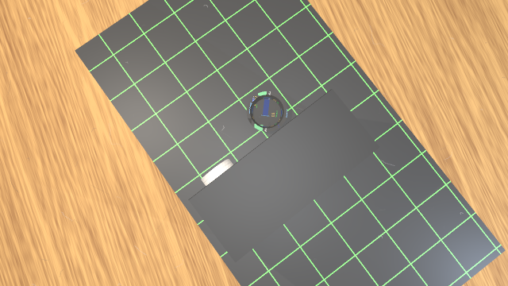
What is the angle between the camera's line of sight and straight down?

6 degrees.

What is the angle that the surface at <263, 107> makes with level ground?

0 degrees.

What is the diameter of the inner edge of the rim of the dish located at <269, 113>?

5 centimeters.

